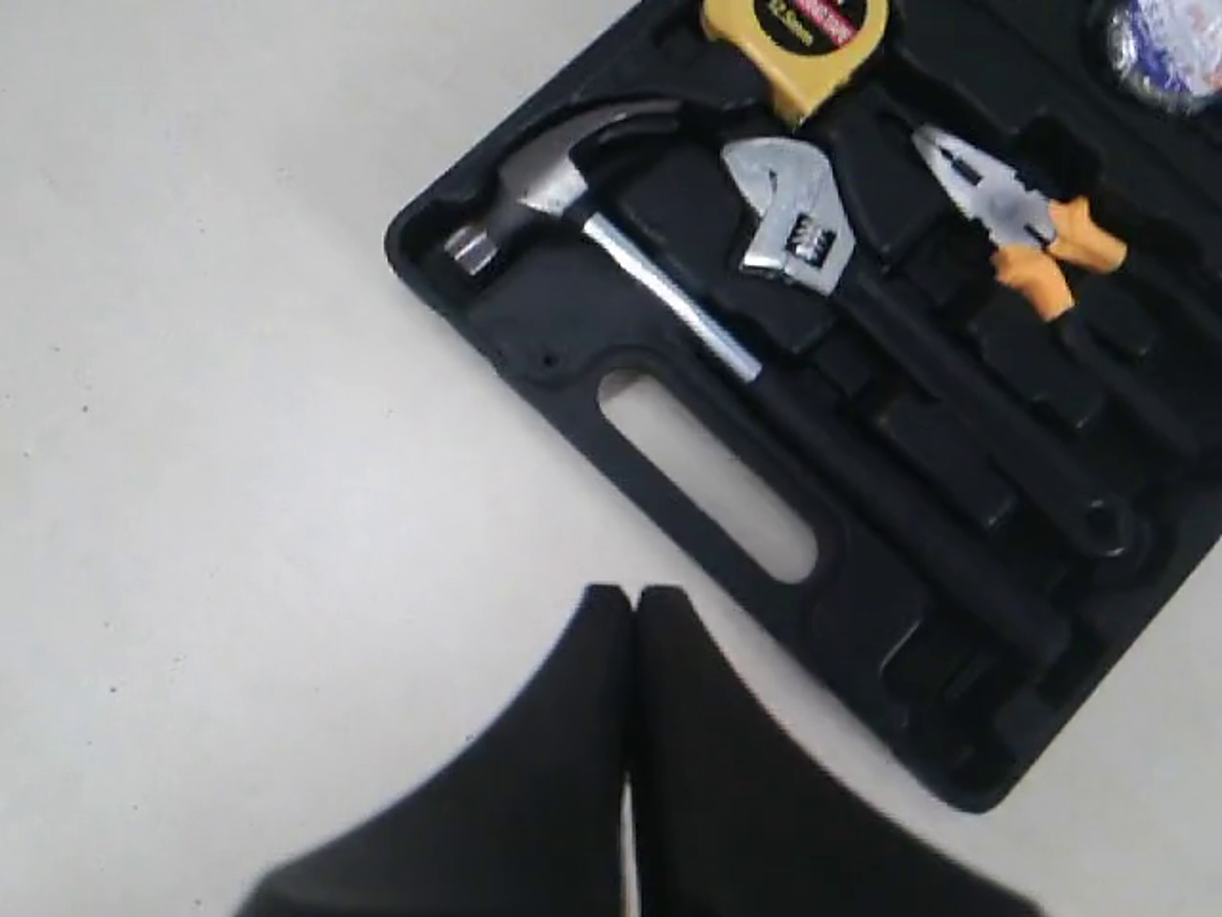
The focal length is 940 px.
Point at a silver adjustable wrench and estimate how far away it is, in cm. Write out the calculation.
Location: (793, 211)
Edges: (727, 147), (1080, 553)
Span in pixels = sqrt((1080 - 727)^2 + (553 - 147)^2) = 538 px
True span ≈ 18.6 cm
Depth = focal length * true span / span in pixels = 940 * 18.6 / 538 = 32.5 cm
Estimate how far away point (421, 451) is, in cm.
33.1
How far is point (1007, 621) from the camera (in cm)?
31.5
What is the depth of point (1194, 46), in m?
0.34
